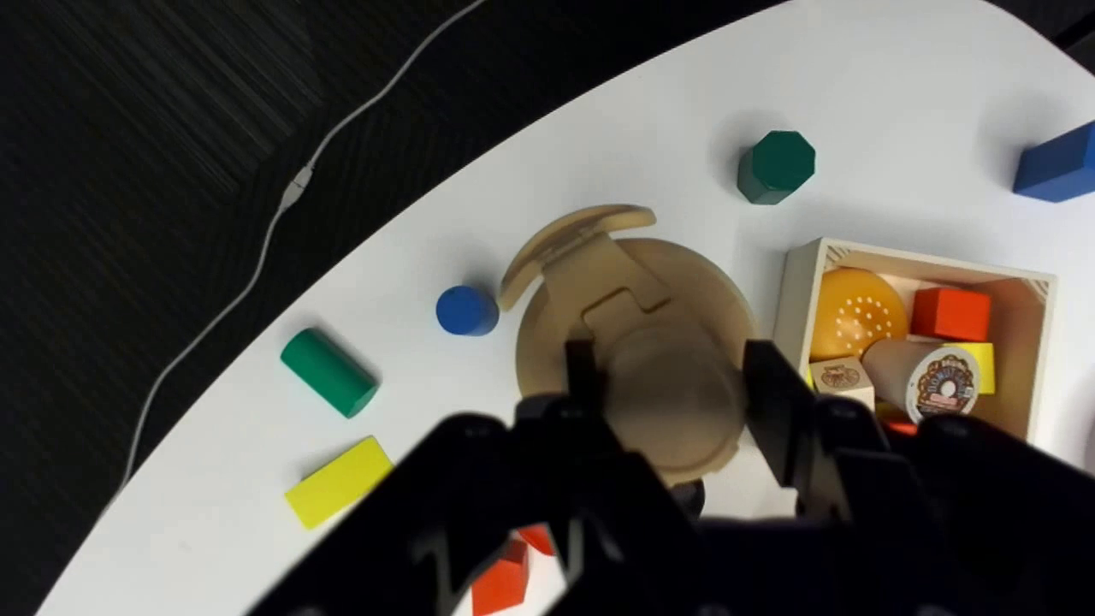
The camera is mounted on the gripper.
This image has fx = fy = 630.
### Sweeping a vertical line from the image's left edge toward its right, would it reach the green prism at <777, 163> before the green cylinder at <313, 356>? Answer in JSON.
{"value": "no"}

### Suppose this picture is shown in a mirrored, selfie-style preview. Does the green cylinder at <313, 356> appear on the right or left side of the green prism? Answer in JSON.
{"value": "right"}

### Which direction, right or left, would you tug the blue block at <1055, 176> to get it farther from the middle of the image? Answer in JSON.
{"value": "right"}

